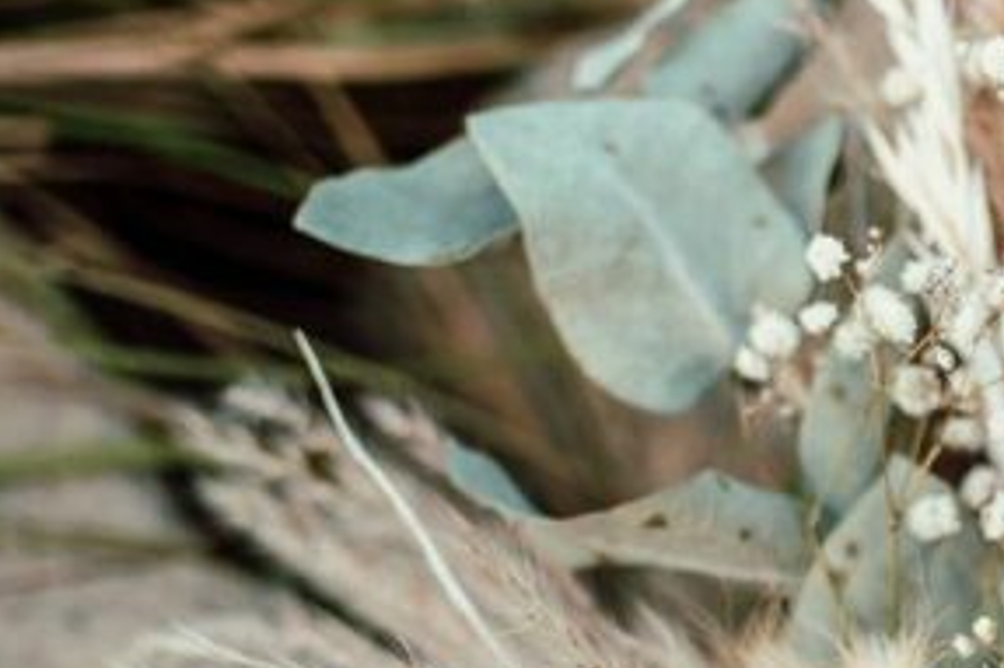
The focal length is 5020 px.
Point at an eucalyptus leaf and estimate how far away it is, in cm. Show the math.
Pixel: (641, 239)
Opposite edges: (533, 103), (736, 354)
Size in pixels = sqrt((736 - 533)^2 + (354 - 103)^2) = 323 px
Actual size ≈ 4.8 cm
Distance = focal length * actual size / size in pixels = 5020 * 4.8 / 323 = 74.6 cm
